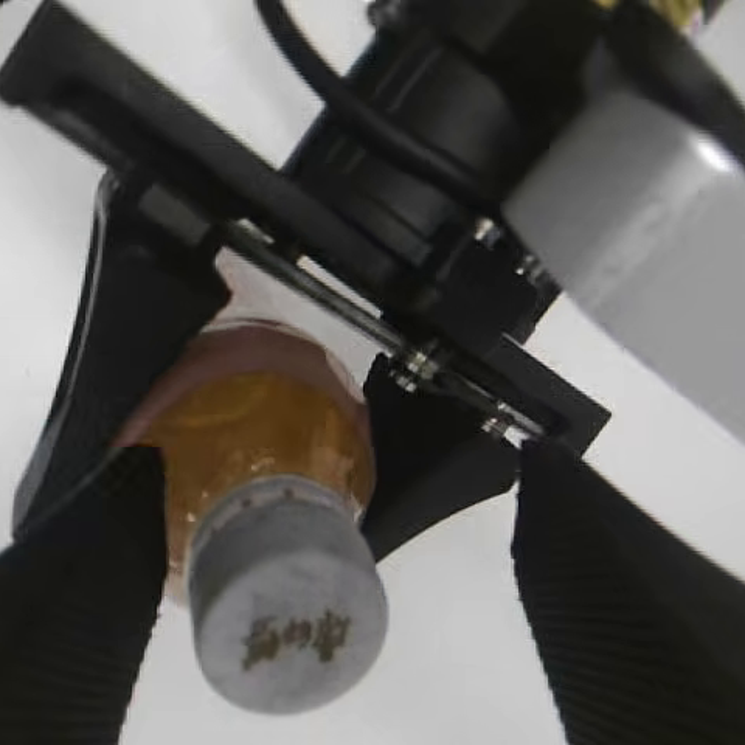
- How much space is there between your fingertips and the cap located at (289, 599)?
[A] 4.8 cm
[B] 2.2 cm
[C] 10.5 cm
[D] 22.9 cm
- [B]
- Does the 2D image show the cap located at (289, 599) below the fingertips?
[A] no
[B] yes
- [B]
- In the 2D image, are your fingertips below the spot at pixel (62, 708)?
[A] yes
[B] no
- [B]
